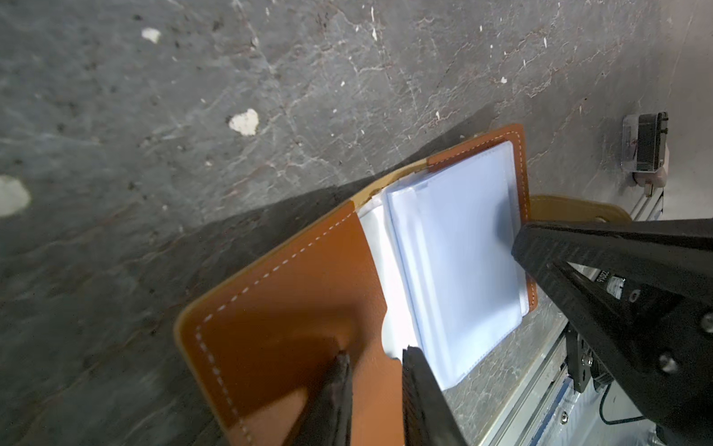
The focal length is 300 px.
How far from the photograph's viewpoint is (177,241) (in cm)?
8.3

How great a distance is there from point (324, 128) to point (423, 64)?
0.06m

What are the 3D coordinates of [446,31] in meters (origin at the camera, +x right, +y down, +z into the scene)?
(0.041, -0.081, 0.129)

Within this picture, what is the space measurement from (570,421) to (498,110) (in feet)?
0.95

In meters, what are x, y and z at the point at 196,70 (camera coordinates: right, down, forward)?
(-0.041, -0.037, 0.079)

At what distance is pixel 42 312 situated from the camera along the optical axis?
7.1 cm

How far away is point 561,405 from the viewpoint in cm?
26.3

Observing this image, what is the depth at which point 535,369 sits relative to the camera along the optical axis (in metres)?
0.23

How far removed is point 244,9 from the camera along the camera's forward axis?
83 millimetres

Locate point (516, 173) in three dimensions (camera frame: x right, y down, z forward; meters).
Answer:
(0.078, -0.023, 0.140)

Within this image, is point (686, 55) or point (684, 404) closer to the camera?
point (684, 404)

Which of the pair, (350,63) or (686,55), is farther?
(686,55)

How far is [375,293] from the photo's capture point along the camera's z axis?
10.6 cm

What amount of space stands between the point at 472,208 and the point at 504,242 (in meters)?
0.03

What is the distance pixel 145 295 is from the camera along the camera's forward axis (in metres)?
0.08

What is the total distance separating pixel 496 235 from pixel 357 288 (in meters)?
0.08

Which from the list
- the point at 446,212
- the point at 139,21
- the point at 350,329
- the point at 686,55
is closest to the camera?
the point at 139,21

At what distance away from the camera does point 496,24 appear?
15.0cm

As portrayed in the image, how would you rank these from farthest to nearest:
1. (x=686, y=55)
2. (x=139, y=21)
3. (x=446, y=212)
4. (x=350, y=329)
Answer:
(x=686, y=55) > (x=446, y=212) > (x=350, y=329) > (x=139, y=21)

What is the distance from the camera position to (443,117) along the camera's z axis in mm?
135

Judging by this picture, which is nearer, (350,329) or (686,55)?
(350,329)

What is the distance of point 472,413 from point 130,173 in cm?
19.9

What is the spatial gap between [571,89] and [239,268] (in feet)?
0.84
